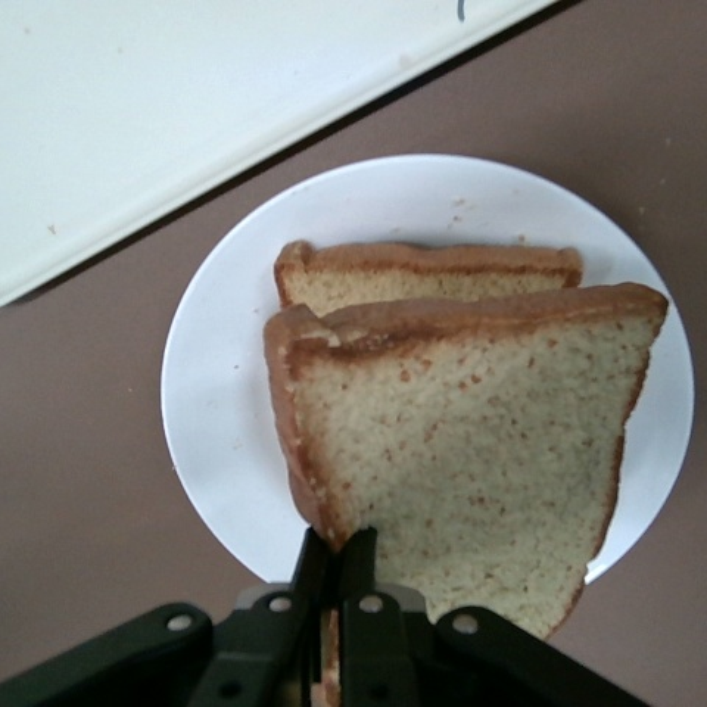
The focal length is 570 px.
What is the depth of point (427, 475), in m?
0.15
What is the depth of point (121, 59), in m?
0.23
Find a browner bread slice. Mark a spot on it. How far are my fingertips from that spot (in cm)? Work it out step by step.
Where the fingertips would meet: at (343, 563), depth ≈ 16.4 cm
Browner bread slice: at (421, 271), depth ≈ 21.7 cm
Ahead = object depth − fingertip depth = 21.7 − 16.4 = 5.3 cm
Right of the fingertips ≈ 2.6 cm
Down from the fingertips ≈ -9.2 cm
Distance = √(ahead² + right² + down²) = √(5.3² + 2.6² + (-9.2)²) = 10.9 cm
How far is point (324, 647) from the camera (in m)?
0.13
